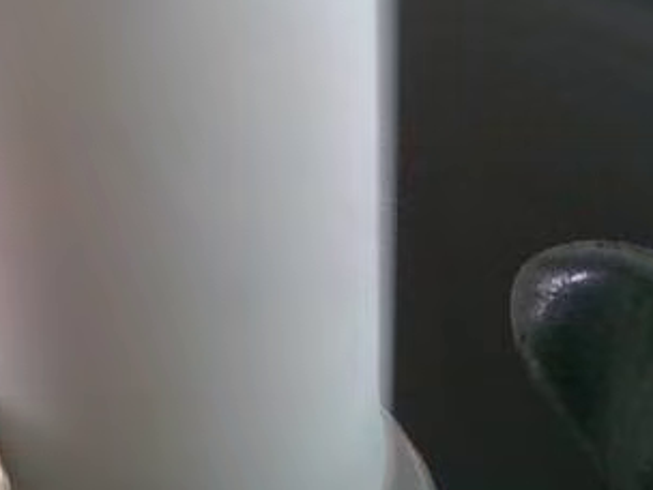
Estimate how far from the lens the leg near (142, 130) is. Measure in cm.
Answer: roughly 5.4 centimeters
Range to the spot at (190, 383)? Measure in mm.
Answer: roughly 65 millimeters
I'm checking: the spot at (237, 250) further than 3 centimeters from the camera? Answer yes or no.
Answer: yes
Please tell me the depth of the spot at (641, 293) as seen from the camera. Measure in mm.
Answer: roughly 82 millimeters
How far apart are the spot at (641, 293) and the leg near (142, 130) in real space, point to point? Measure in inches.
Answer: roughly 2.0 inches
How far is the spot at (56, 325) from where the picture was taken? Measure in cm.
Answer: roughly 6.2 centimeters
